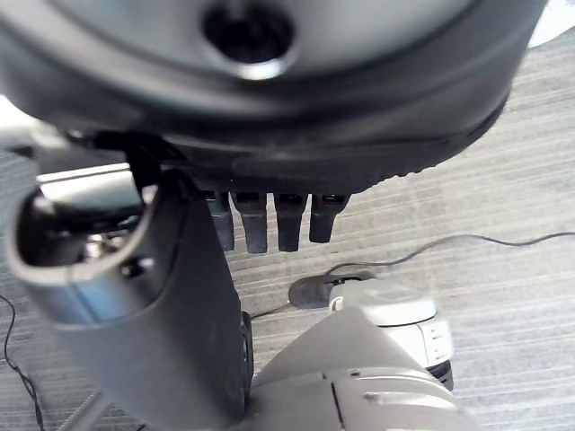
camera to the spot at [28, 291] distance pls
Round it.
About 5cm.
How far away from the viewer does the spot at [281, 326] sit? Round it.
About 59cm.
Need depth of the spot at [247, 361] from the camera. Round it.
About 11cm.
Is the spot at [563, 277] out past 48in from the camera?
No.
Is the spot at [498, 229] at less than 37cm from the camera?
No.
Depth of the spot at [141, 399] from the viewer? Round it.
About 6cm.
